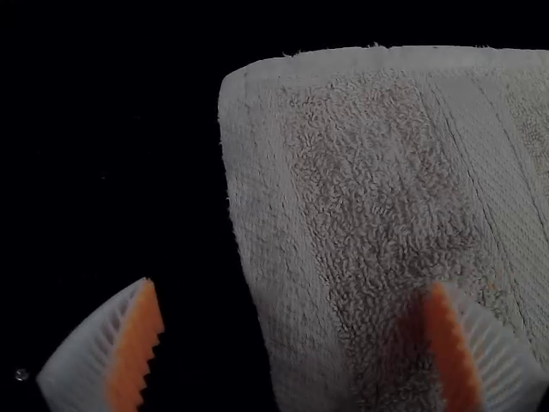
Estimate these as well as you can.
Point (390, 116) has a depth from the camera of 0.137 meters.
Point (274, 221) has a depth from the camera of 0.125 meters.
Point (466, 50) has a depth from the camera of 0.148 meters.
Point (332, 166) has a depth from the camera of 0.131 meters.
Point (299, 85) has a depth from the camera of 0.140 meters.
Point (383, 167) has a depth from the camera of 0.131 meters.
